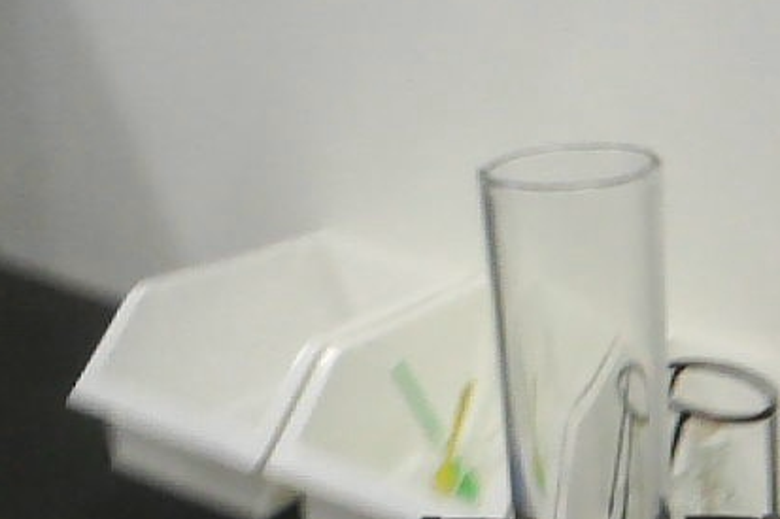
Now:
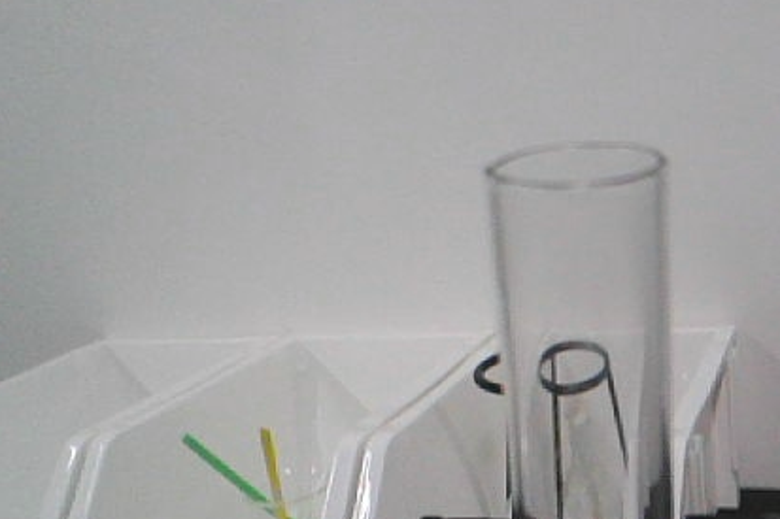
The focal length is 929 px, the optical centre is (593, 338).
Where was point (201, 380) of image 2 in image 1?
[408, 309]
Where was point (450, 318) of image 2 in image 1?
hidden
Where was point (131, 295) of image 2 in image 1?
[352, 207]
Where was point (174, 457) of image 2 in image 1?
[379, 375]
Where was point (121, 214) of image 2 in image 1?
[364, 138]
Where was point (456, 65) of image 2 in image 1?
[697, 95]
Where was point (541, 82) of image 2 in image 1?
[769, 131]
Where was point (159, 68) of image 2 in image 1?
[434, 24]
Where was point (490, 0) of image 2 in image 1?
[745, 49]
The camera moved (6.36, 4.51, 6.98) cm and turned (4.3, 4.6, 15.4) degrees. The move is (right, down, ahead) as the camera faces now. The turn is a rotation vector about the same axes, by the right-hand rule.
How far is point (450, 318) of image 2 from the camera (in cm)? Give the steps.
Same point in image 1: hidden, so can't triangulate
Depth by eye ≈ 62.8 cm
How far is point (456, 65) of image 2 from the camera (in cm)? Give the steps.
Same point in image 1: (697, 95)
Lens distortion: small
With the camera's turn undone = (697, 95) rotated by (-4.3, -4.6, -15.4) degrees = (564, 160)
Disparity in x = 564 - 456 = 108 px
Pixels from centre = 564 - 593 = -29 px
Depth = (focal length · move right - pixels from centre · move ahead) / disparity = (929 · 6.36 - (-29) · 6.98) / 108 = (5908.44 - (-202.42)) / 108 = 6110.86 / 108 = 56.6 cm
